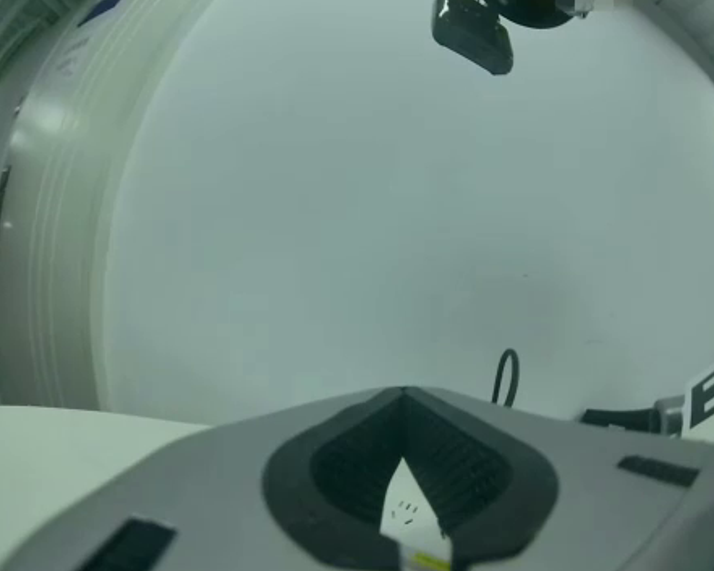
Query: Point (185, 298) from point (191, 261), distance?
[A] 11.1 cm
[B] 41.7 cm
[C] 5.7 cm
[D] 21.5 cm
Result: [C] 5.7 cm
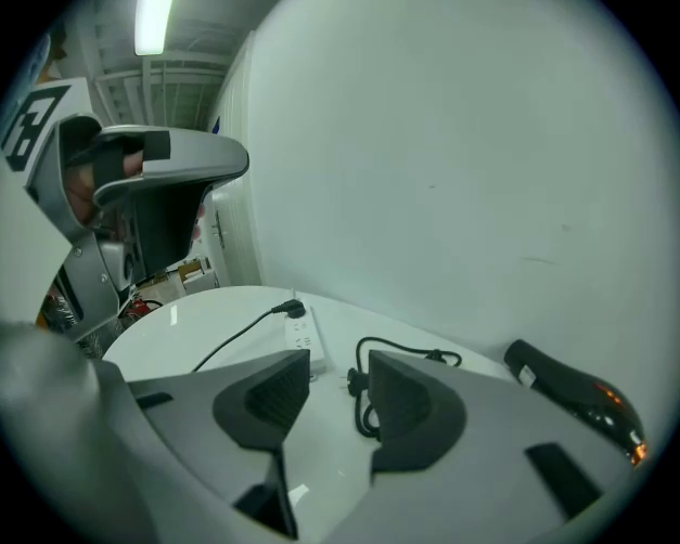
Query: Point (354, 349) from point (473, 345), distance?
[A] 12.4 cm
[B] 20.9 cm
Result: [B] 20.9 cm
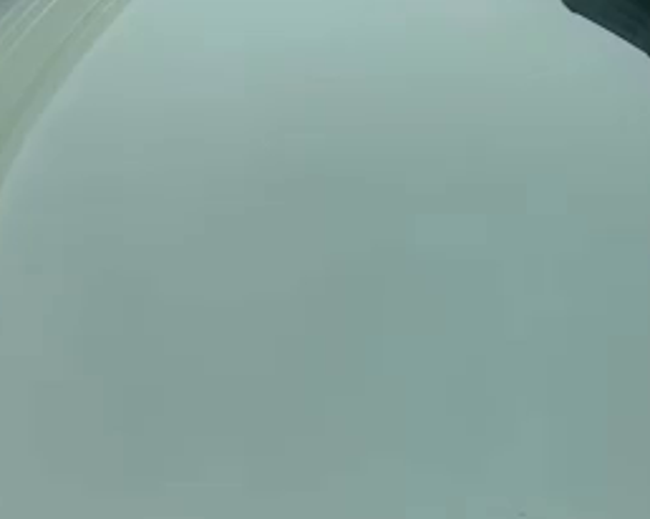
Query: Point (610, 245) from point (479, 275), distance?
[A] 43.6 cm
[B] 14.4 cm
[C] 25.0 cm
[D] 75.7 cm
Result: [B] 14.4 cm
